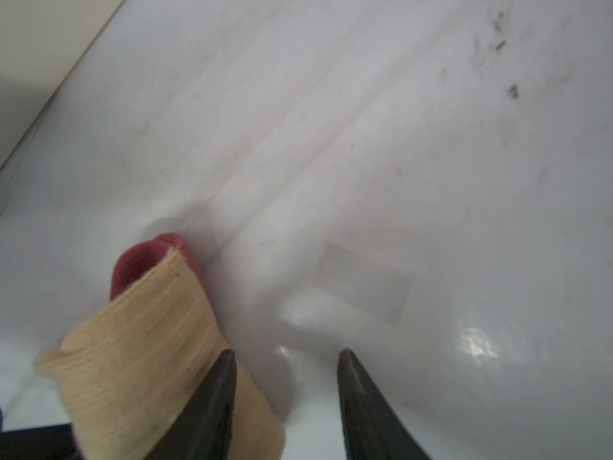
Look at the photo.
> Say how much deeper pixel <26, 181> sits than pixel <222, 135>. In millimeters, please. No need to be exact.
~39 mm
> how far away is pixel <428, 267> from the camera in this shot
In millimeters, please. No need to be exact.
~90 mm
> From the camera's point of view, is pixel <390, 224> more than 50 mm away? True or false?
true
